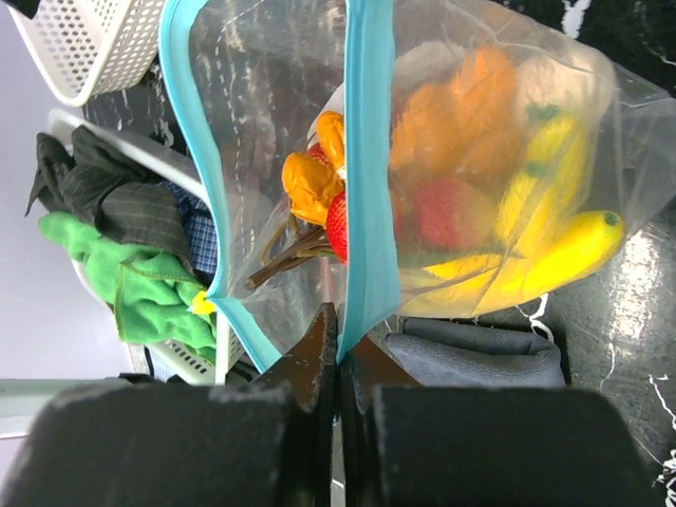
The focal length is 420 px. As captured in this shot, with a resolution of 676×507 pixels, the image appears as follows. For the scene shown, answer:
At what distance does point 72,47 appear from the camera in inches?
21.49

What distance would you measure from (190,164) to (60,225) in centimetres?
17.8

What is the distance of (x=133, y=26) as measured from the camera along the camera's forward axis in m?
0.429

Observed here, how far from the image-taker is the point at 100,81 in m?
0.477

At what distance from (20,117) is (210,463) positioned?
2.746 ft

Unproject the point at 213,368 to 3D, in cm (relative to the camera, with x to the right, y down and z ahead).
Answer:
(-15.7, 13.5, 50.4)

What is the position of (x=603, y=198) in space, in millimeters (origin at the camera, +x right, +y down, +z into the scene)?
(163, -37, 256)

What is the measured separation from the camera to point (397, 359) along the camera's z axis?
15.65 inches

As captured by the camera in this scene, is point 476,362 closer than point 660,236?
No

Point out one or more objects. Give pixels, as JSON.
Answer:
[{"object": "teal zip strip", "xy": [364, 158]}]

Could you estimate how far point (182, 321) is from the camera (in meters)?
0.447

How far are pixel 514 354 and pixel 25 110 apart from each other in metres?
0.790

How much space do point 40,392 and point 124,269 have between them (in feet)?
0.593

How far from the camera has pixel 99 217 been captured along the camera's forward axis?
40.0 cm

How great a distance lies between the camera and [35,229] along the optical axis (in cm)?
70.0

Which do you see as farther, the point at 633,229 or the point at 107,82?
the point at 107,82

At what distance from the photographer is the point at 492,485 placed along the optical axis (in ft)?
0.097

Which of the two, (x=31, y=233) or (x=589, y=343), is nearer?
(x=589, y=343)
